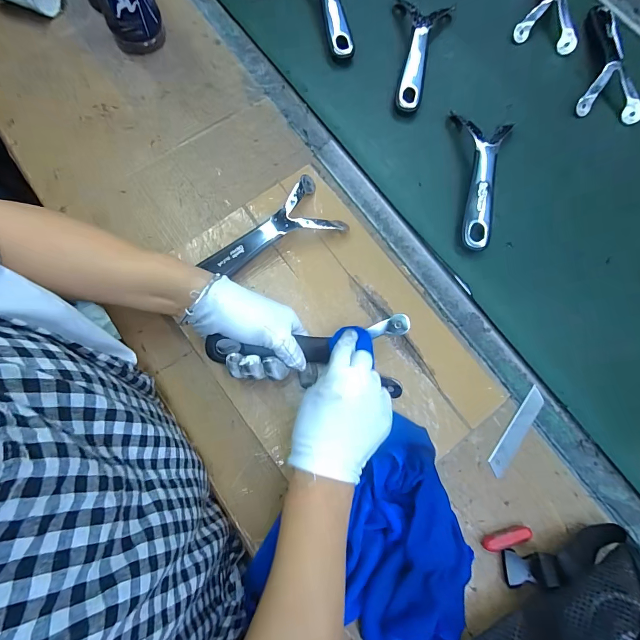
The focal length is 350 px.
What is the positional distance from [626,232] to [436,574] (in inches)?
18.09

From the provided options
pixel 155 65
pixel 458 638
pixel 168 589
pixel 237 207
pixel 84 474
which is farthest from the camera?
pixel 155 65

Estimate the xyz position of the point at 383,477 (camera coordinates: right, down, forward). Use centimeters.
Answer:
(5.9, 14.6, 32.6)

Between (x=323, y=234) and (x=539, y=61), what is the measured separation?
0.422 meters

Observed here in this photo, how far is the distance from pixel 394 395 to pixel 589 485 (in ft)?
0.731

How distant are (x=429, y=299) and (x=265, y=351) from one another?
201 millimetres

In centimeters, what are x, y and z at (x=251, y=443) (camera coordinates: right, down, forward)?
(-7.3, 13.0, 36.8)

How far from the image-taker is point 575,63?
19.75 inches

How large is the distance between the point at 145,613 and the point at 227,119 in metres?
0.507

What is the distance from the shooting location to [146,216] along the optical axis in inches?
16.87

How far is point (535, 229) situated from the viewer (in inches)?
17.16

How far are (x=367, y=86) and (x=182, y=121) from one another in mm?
250

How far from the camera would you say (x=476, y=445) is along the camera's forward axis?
37.3 centimetres

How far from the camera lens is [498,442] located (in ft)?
1.229

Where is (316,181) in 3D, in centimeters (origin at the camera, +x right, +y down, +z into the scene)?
(-0.4, -17.5, 44.0)

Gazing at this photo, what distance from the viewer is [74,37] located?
490mm

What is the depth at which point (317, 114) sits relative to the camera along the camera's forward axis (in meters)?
0.461

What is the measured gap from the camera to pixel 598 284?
423 mm

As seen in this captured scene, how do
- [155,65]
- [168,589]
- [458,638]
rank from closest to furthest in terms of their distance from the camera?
[168,589] → [458,638] → [155,65]

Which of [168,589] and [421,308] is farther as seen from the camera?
[421,308]

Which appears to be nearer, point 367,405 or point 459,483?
point 367,405

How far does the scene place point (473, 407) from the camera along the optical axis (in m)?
0.380
